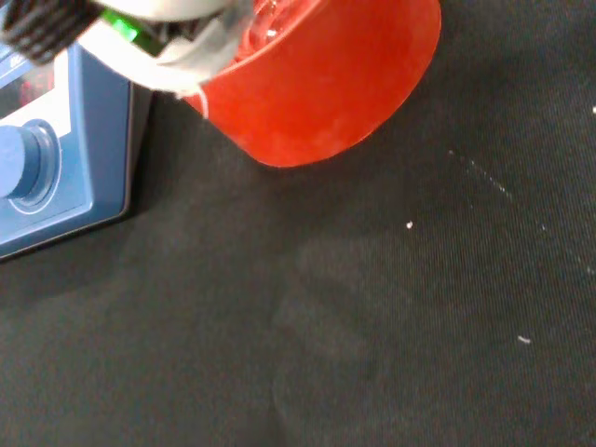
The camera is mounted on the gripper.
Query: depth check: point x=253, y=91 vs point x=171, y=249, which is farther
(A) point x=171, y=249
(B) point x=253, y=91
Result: A
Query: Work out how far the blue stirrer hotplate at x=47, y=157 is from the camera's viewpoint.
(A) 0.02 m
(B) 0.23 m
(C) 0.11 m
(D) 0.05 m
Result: B
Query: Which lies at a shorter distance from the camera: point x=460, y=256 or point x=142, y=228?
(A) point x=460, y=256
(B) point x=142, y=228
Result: A
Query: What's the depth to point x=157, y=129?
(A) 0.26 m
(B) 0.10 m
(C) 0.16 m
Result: A
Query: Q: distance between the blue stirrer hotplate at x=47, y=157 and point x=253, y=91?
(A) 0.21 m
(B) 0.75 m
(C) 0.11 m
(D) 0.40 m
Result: C
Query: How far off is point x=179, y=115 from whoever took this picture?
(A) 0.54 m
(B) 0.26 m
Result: B
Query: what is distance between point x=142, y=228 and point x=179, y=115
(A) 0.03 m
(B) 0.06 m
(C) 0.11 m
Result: B
